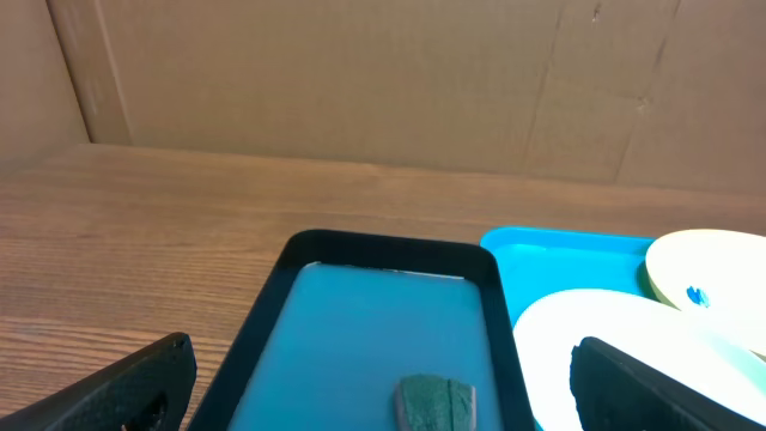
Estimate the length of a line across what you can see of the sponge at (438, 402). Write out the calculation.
Real size ≈ 4.8 cm
Opposite edges: (395, 402), (474, 402)
Size in the image = 474 - 395 = 79 px
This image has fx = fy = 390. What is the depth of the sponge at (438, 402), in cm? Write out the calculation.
Depth = focal length * real size / size in the image = 390 * 4.8 / 79 = 23.7 cm
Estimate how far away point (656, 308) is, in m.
0.320
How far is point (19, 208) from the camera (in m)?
0.454
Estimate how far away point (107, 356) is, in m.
0.284
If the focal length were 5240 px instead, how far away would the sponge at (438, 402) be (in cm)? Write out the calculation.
Depth = focal length * real size / size in the image = 5240 * 4.8 / 79 = 318.4 cm
